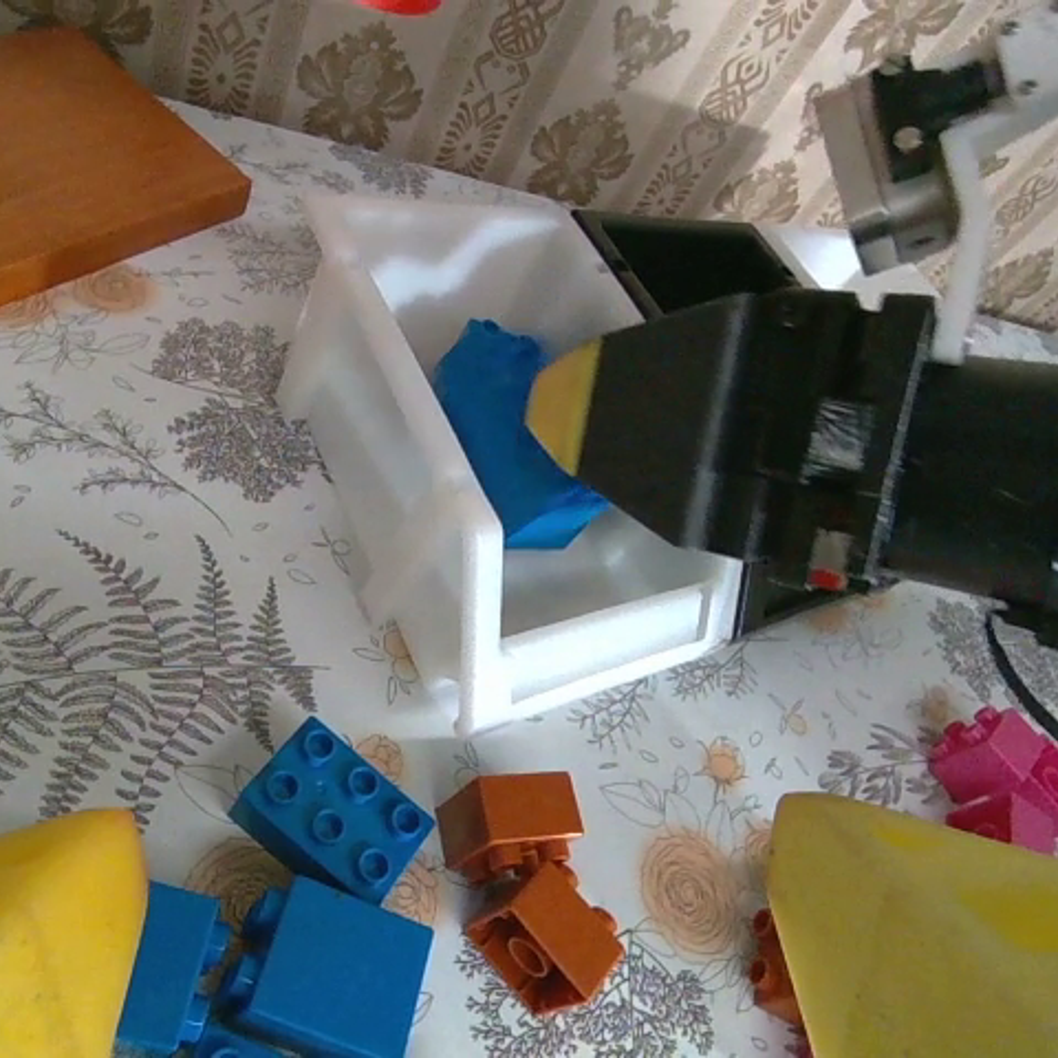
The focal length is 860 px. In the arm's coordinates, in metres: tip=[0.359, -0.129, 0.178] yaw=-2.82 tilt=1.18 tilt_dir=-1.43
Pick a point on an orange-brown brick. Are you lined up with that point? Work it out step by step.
Orange-brown brick: at (508, 825)
Where the gripper would land if it went straight down: (214, 1044)
Gap right in the image ≈ 0.071 m
Gap up in the image ≈ 0.056 m
Image right, in the arm's axes = (cos(yaw), sin(yaw)) = (cos(-2.82), sin(-2.82)) = (-0.949, -0.316)
Image up, in the arm's axes = (-sin(yaw), cos(yaw)) = (0.316, -0.949)
Move = gap right × image right + gap up × image up = 0.071 × (-0.949, -0.316) + 0.056 × (0.316, -0.949) = (-0.050, -0.076) m
New position = tip + move = (0.359, -0.129) + (-0.050, -0.076) = (0.309, -0.205) m
Length of the move = √((-0.050)² + (-0.076)²) = 0.091 m
Lined up (within 0.02 m)? 0.091 ≥ 0.02, so no
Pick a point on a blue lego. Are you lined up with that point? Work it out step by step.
Blue lego: at (316, 805)
Where the gripper would land if it went straight down: (214, 1044)
Gap right in the image ≈ 0.018 m
Gap up in the image ≈ 0.058 m
Image right, in the arm's axes = (cos(yaw), sin(yaw)) = (cos(-2.82), sin(-2.82)) = (-0.949, -0.316)
Image up, in the arm's axes = (-sin(yaw), cos(yaw)) = (0.316, -0.949)
Move = gap right × image right + gap up × image up = 0.018 × (-0.949, -0.316) + 0.058 × (0.316, -0.949) = (0.001, -0.061) m
New position = tip + move = (0.359, -0.129) + (0.001, -0.061) = (0.360, -0.190) m
Length of the move = √(0.001² + (-0.061)²) = 0.061 m
Lined up (within 0.02 m)? 0.061 ≥ 0.02, so no
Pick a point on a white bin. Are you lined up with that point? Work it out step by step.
White bin: at (543, 644)
Where the gripper would land if it went straight down: (214, 1044)
Gap right in the image ≈ 0.078 m
Gap up in the image ≈ 0.108 m
Image right, in the arm's axes = (cos(yaw), sin(yaw)) = (cos(-2.82), sin(-2.82)) = (-0.949, -0.316)
Image up, in the arm's axes = (-sin(yaw), cos(yaw)) = (0.316, -0.949)
Move = gap right × image right + gap up × image up = 0.078 × (-0.949, -0.316) + 0.108 × (0.316, -0.949) = (-0.040, -0.127) m
New position = tip + move = (0.359, -0.129) + (-0.040, -0.127) = (0.319, -0.256) m
Length of the move = √((-0.040)² + (-0.127)²) = 0.133 m
Lined up (within 0.02 m)? 0.133 ≥ 0.02, so no
